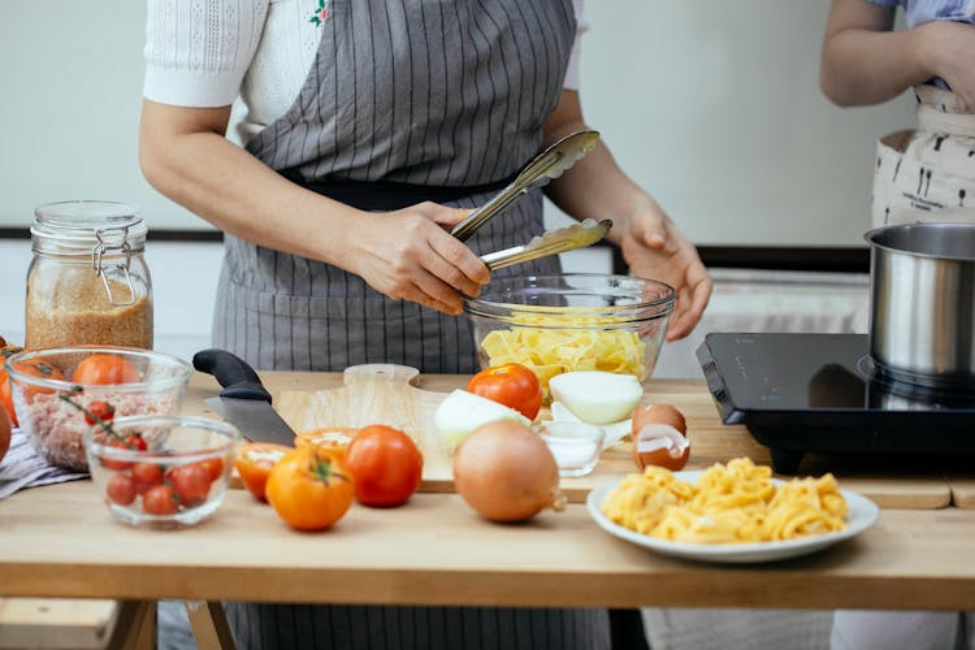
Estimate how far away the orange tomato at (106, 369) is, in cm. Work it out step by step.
Endpoints: (72, 373), (141, 373)
Actual span ≈ 5.9 cm
Apparent span = 141 − 72 = 69 px
Focal length ≈ 2080 px
Depth = focal length × actual span / apparent span = 2080 × 5.9 / 69 = 177.9 cm
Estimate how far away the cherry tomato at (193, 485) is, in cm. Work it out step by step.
Endpoints: (168, 478), (213, 478)
Actual span ≈ 3.5 cm
Apparent span = 213 − 168 = 45 px
Depth = focal length × actual span / apparent span = 2080 × 3.5 / 45 = 161.8 cm
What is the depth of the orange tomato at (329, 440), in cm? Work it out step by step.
Endpoints: (297, 435), (348, 446)
Actual span ≈ 4.5 cm
Apparent span = √((348 − 297)² + (446 − 435)²) = 52 px
Depth = focal length × actual span / apparent span = 2080 × 4.5 / 52 = 180.0 cm
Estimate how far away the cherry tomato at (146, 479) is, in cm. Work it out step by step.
Endpoints: (142, 463), (142, 495)
Actual span ≈ 2.5 cm
Apparent span = 495 − 463 = 32 px
Depth = focal length × actual span / apparent span = 2080 × 2.5 / 32 = 162.5 cm
